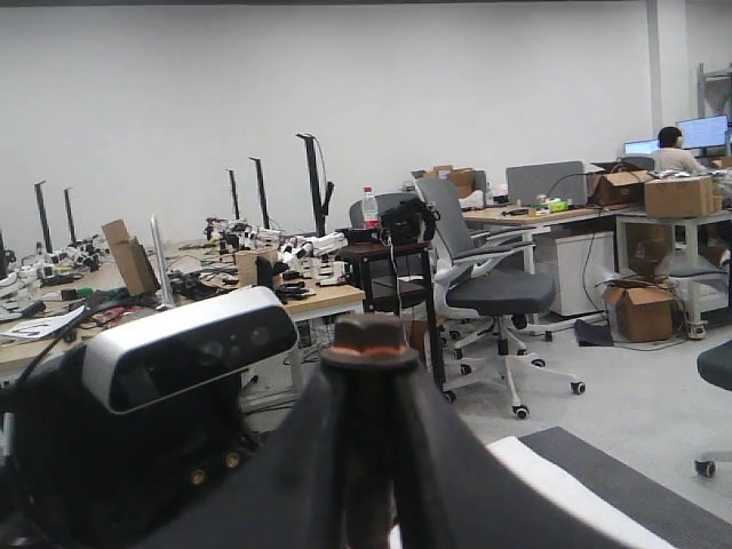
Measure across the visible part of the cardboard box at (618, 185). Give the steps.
Real size ≈ 20.7 cm
Opposite edges: (616, 204), (621, 172)
Apparent size = sqrt((621 - 616)^2 + (204 - 172)^2) = 32 px
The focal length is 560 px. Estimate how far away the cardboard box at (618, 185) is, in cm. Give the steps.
Depth = focal length * real size / apparent size = 560 * 20.7 / 32 = 362.2 cm
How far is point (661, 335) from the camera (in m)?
3.106
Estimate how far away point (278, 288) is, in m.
1.947
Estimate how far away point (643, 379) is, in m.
2.655
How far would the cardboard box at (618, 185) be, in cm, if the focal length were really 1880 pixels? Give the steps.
Depth = focal length * real size / apparent size = 1880 * 20.7 / 32 = 1216.1 cm
